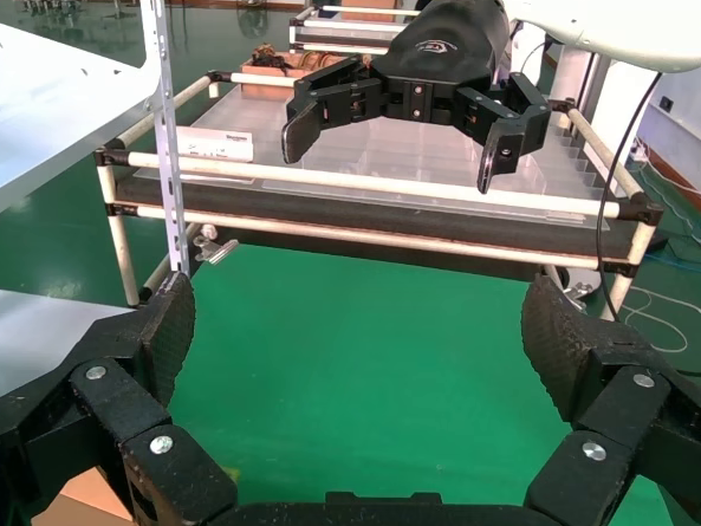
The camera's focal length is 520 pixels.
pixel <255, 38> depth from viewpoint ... 417 cm
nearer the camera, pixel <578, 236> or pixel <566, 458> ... Pixel <566, 458>
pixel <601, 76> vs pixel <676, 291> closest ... Pixel <601, 76>
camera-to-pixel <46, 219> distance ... 233 cm
